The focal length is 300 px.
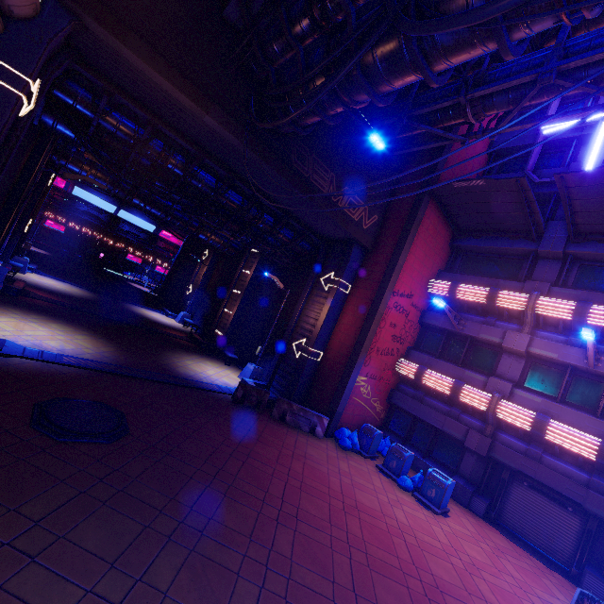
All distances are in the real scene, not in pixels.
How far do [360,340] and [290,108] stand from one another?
975 centimetres

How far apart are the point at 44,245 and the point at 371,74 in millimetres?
52745

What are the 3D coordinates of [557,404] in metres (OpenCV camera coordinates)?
(9.85, 3.95, 11.65)

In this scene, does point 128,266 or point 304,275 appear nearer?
point 304,275

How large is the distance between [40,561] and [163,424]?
4840 millimetres

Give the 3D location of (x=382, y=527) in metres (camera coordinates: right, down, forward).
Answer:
(2.25, 6.28, 8.42)

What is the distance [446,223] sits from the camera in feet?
54.0

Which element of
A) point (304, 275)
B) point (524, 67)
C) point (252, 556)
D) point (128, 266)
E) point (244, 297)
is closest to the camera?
point (252, 556)

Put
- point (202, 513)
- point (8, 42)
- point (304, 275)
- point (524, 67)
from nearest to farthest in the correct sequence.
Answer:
point (202, 513), point (8, 42), point (524, 67), point (304, 275)

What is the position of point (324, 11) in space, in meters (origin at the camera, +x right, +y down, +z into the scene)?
(0.54, -7.00, 7.29)

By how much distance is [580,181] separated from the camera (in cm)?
1046

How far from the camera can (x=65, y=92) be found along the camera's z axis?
10.6 metres

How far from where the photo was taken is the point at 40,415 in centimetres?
683

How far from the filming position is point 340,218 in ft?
46.1

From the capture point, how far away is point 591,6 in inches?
183

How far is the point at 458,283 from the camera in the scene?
15.4 meters

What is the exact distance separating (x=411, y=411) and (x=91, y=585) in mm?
14259

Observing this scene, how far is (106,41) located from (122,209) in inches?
1396

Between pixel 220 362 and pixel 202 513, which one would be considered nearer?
pixel 202 513

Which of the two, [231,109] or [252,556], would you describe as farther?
[231,109]

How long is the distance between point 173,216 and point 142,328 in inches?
341

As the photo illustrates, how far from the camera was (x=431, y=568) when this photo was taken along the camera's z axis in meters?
7.52

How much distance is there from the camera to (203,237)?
2420 centimetres
